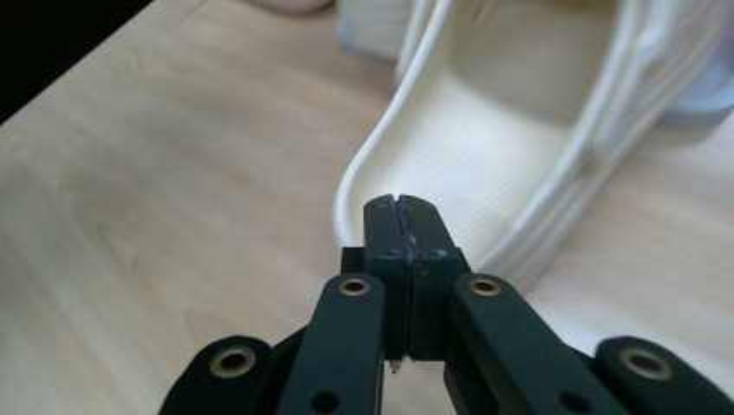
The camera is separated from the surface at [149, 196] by 0.25 m.
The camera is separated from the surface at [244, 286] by 0.20 m.
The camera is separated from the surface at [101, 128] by 0.31 m.
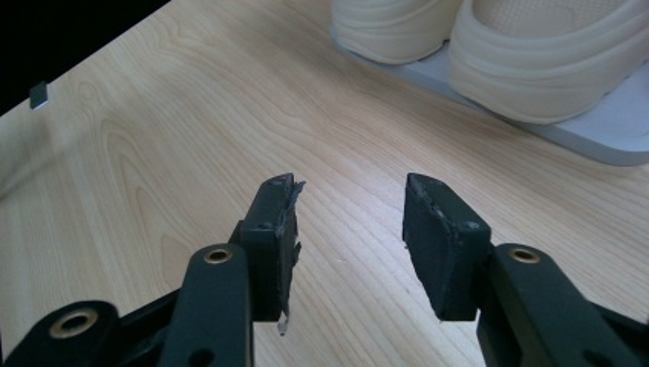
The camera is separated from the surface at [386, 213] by 0.20 m.
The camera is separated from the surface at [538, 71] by 0.16 m.
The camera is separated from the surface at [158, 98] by 0.32 m.
